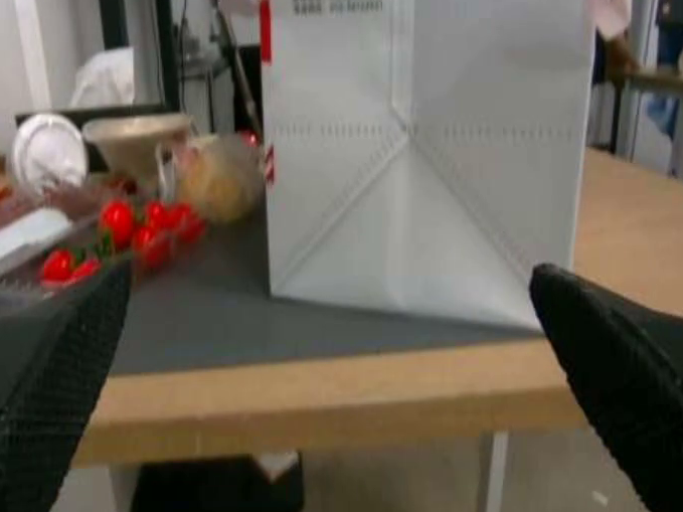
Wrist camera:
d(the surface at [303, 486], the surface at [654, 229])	37.0 in
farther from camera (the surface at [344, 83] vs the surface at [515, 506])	the surface at [515, 506]
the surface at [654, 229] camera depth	16.1 in
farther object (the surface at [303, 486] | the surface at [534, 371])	the surface at [303, 486]
